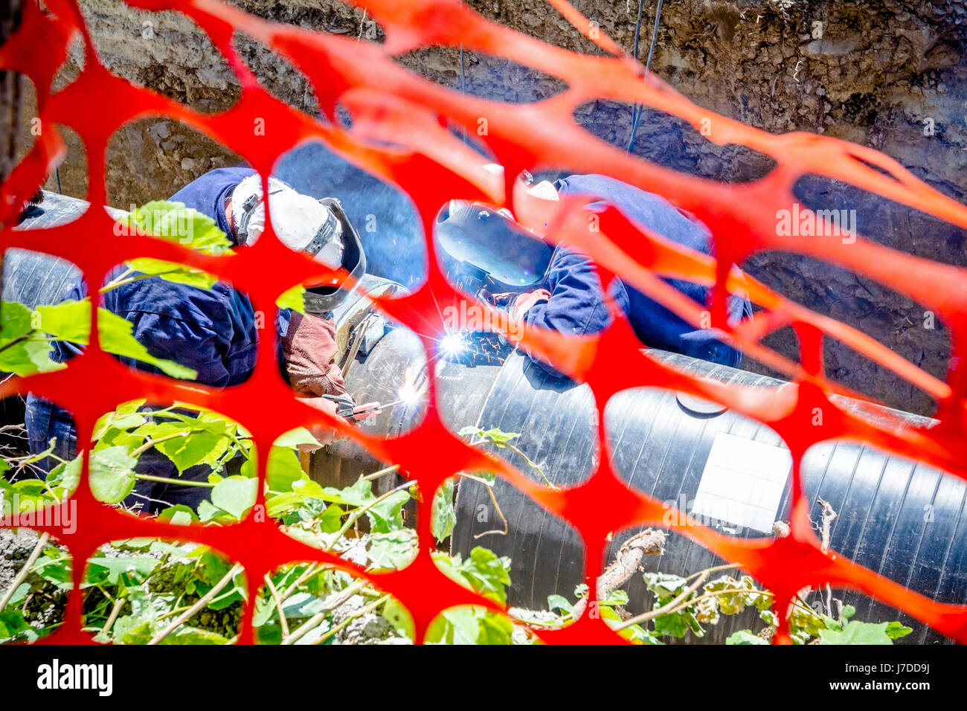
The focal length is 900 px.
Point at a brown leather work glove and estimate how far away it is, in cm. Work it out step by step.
Pixel: (312, 356)
Edges: (303, 314), (320, 395)
Size in pixels = √((320 − 303)² + (395 − 314)²) = 83 px
Real size ≈ 18.2 cm
Distance from the camera = focal length × real size / size in pixels = 900 × 18.2 / 83 = 197.3 cm
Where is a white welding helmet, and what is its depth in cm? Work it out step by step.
Pixel: (303, 233)
Edges: (241, 182), (358, 280)
Size in pixels = √((358 − 241)² + (280 − 182)²) = 153 px
Real size ≈ 30.4 cm
Distance from the camera = focal length × real size / size in pixels = 900 × 30.4 / 153 = 178.8 cm
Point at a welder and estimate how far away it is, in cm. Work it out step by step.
Pixel: (223, 318)
Edges: (47, 466), (334, 199)
Size in pixels = √((334 − 47)² + (466 − 199)²) = 392 px
Real size ≈ 80.4 cm
Distance from the camera = focal length × real size / size in pixels = 900 × 80.4 / 392 = 184.6 cm
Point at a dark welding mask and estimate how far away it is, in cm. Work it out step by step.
Pixel: (489, 250)
Edges: (435, 224), (545, 277)
Size in pixels = √((545 − 435)² + (277 − 224)²) = 122 px
Real size ≈ 28.0 cm
Distance from the camera = focal length × real size / size in pixels = 900 × 28.0 / 122 = 206.6 cm
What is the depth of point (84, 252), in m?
1.33
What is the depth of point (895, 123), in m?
2.85
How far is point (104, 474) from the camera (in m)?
1.30
